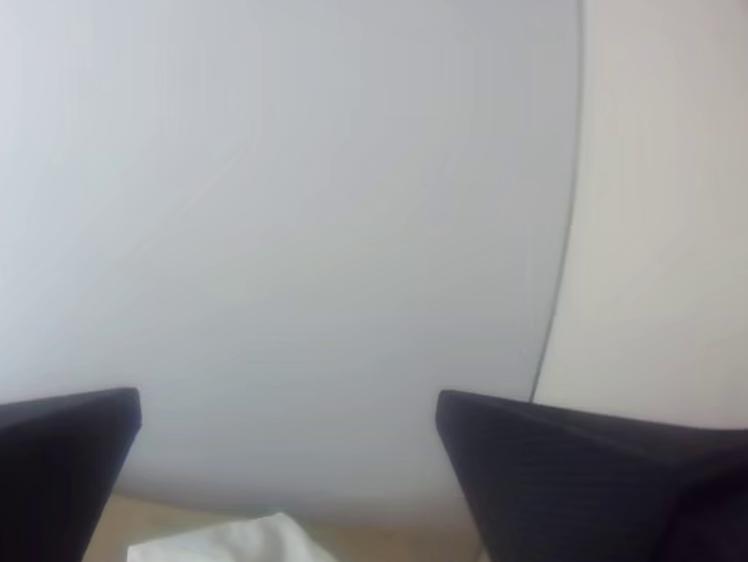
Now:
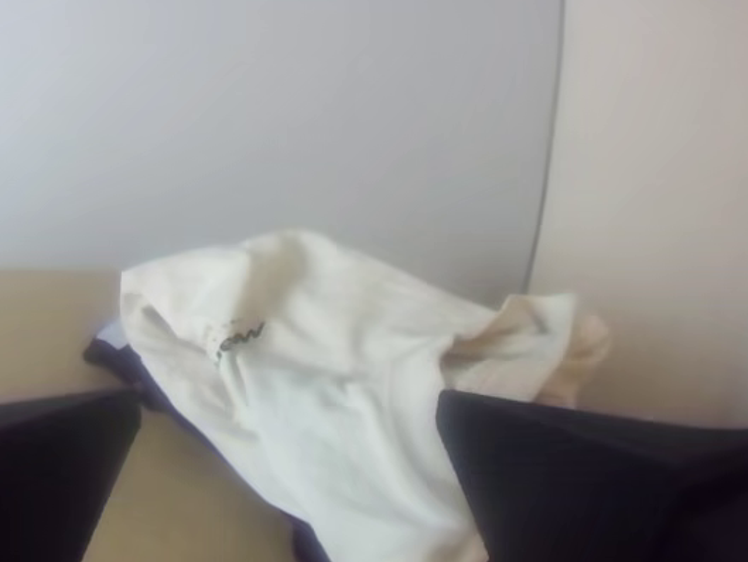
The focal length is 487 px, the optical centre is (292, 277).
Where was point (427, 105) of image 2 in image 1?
[420, 355]
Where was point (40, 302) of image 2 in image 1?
hidden
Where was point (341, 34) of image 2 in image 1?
[346, 286]
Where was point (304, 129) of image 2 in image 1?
[302, 374]
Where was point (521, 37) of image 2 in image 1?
[519, 285]
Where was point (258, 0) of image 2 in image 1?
[271, 246]
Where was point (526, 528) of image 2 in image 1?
on the gripper
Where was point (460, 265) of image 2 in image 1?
[435, 494]
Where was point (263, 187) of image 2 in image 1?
[258, 422]
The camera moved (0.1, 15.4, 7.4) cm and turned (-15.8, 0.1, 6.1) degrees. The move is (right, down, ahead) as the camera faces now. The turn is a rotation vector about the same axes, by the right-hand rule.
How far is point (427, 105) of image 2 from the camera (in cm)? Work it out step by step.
Match in image 1: (420, 355)
Lens distortion: too large to triangulate
Estimated depth ≈ 68.5 cm
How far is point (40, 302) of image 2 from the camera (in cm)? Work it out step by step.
Match in image 1: hidden, so can't triangulate
Estimated depth ≈ 46.0 cm
